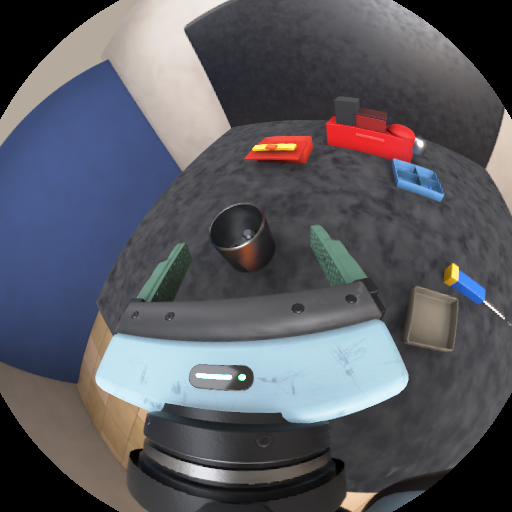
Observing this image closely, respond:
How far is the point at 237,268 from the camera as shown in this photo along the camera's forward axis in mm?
346

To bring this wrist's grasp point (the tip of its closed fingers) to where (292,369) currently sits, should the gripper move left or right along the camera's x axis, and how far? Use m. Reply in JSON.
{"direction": "right", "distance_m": 0.017}

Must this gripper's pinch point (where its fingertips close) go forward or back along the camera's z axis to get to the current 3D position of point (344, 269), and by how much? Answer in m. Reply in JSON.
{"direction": "back", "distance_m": 0.062}

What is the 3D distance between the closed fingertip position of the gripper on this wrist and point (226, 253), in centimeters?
14.7

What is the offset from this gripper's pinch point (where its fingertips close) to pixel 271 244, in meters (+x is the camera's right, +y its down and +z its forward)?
(0.037, -0.011, 0.181)

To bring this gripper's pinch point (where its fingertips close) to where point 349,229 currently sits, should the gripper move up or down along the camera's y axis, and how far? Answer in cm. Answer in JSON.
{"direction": "up", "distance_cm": 4.6}

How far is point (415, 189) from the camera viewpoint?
30.7 centimetres

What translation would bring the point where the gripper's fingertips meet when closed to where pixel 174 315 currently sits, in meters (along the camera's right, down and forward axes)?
(-0.025, 0.035, -0.090)

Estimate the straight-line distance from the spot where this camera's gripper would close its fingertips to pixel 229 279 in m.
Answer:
0.224

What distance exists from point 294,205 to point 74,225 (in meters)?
2.326

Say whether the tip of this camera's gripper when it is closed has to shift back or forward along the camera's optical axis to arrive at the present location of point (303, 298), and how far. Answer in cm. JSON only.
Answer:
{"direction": "back", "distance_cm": 9.0}

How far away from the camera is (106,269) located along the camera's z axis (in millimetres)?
1707

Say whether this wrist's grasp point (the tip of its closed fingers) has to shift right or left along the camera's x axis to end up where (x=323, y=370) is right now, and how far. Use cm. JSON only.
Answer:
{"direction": "right", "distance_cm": 2.6}

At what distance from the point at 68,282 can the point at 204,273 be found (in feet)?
7.605

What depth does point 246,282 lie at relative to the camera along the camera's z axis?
347 mm

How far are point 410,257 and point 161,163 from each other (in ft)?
9.140

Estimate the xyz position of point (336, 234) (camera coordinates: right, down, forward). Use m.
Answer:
(0.169, -0.045, 0.338)

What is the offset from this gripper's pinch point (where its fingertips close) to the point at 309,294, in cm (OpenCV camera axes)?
(2.8, 2.6, -8.9)

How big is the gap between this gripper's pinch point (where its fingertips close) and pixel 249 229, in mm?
228

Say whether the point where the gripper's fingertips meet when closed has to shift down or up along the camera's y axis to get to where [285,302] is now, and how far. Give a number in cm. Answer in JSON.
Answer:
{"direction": "down", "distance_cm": 2.8}
